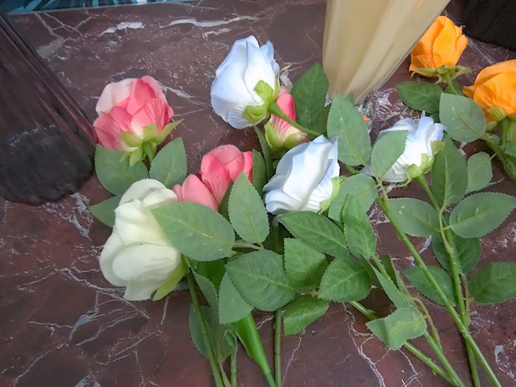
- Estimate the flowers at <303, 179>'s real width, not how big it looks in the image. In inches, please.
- 2.2 in
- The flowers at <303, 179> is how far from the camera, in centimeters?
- 25.3 cm
